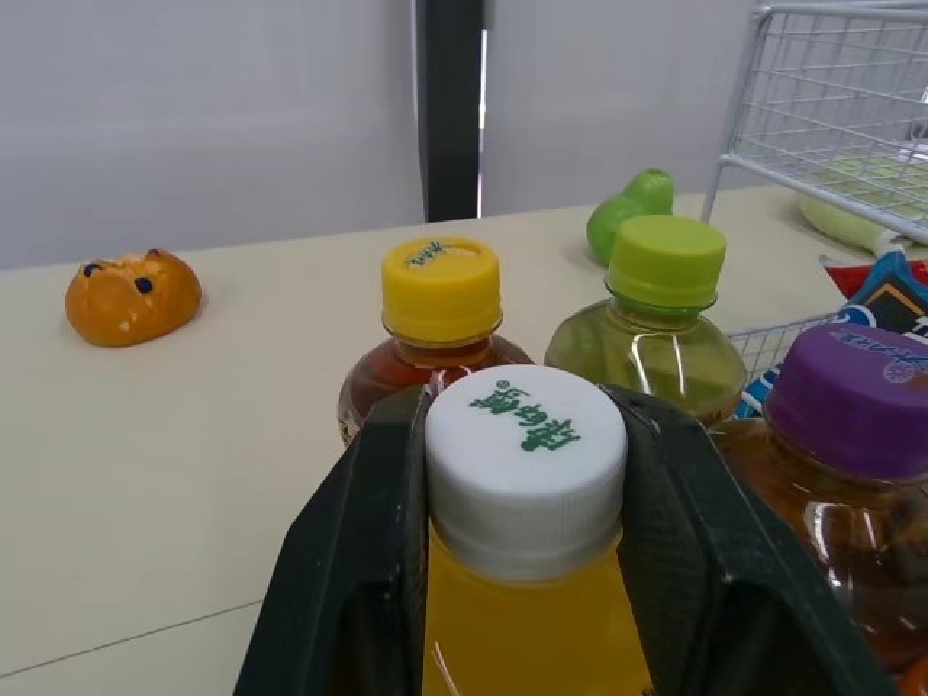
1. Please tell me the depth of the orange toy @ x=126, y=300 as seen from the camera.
38.0 centimetres.
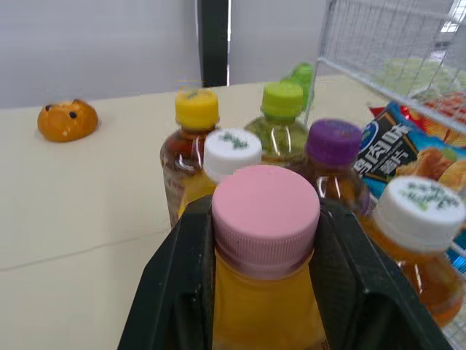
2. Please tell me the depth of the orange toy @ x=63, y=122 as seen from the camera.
42.6 centimetres.
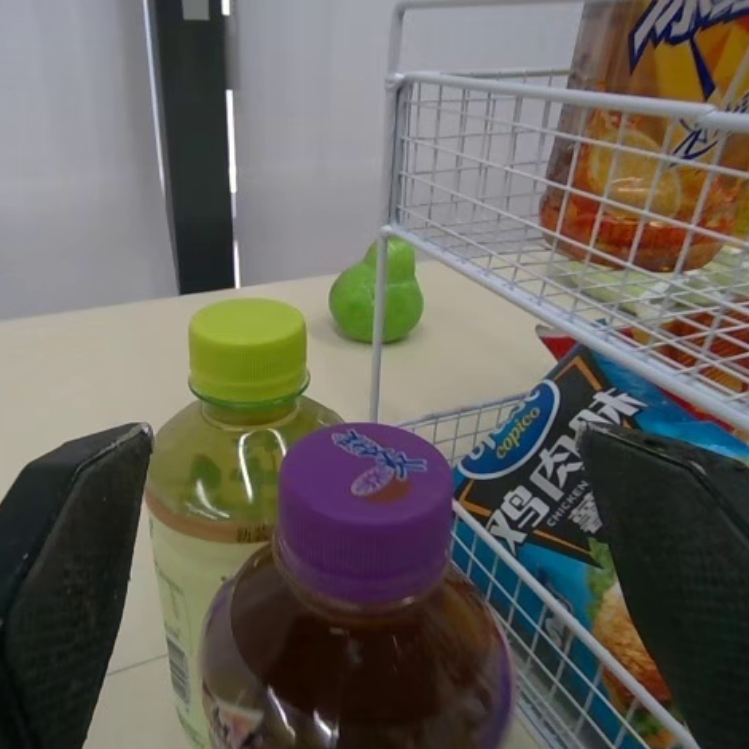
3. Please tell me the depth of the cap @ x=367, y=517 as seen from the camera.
9.3 centimetres.
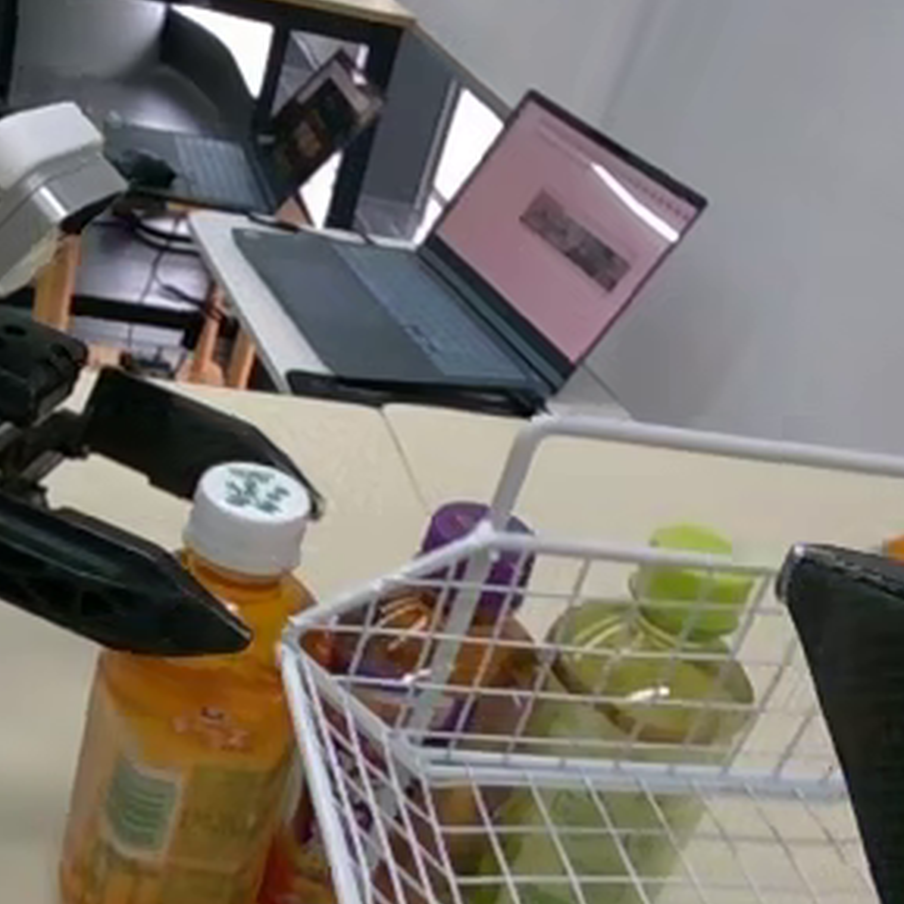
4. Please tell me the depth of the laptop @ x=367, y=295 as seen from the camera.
125.6 centimetres.
